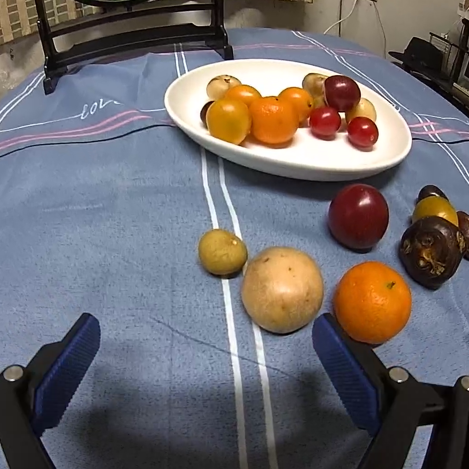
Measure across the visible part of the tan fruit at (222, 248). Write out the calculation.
Actual span ~ 2.6 cm
Edge pixels: (211, 274), (231, 232)
Apparent span = sqrt((231 - 211)**2 + (274 - 232)**2) = 47 px
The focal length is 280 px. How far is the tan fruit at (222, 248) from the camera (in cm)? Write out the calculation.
Distance = focal length * actual span / apparent span = 280 * 2.6 / 47 = 15.5 cm
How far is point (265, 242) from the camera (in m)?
0.177
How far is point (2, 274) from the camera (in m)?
0.166
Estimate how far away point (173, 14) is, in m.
0.872
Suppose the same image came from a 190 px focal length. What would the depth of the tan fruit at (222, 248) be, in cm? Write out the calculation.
Distance = focal length * actual span / apparent span = 190 * 2.6 / 47 = 10.5 cm
